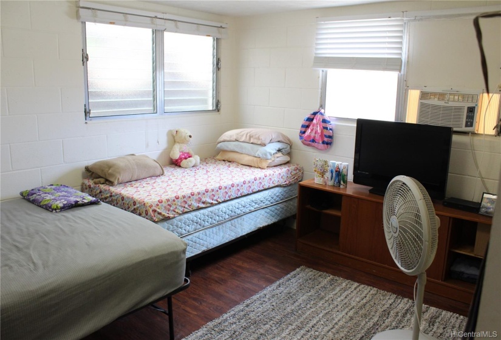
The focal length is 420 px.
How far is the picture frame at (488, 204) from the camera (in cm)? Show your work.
Opposite edges: (490, 193), (485, 215)
True size: about 16.1 cm
Apparent size = sqrt((490 - 485)^2 + (215 - 193)^2) = 23 px
Distance = focal length * true size / apparent size = 420 * 16.1 / 23 = 294.0 cm
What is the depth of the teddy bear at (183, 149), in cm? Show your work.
Opposite edges: (183, 129), (183, 168)
True size: about 38.6 cm
Apparent size = 168 - 129 = 39 px
Distance = focal length * true size / apparent size = 420 * 38.6 / 39 = 415.7 cm
